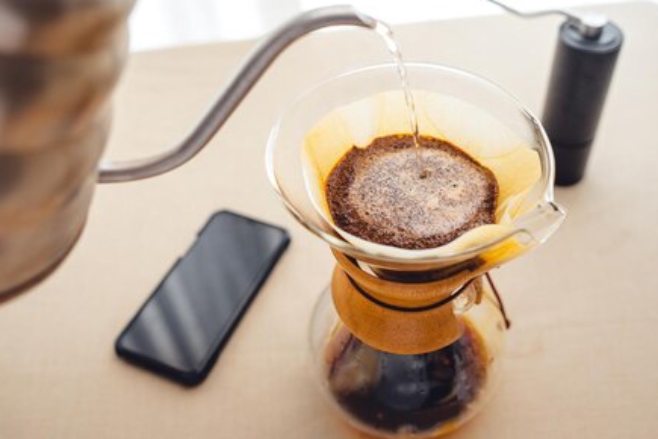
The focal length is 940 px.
Longest side of the coffee grounds at (410, 193) — how long?
Answer:
8.8 centimeters
How much distance lies between the manual coffee grinder at (566, 73) and the coffee grounds at (410, 193), point to point?
Answer:
17.6 centimeters
Checking: how far is the manual coffee grinder at (566, 73) from my camera right now?
Answer:
60.8 centimeters
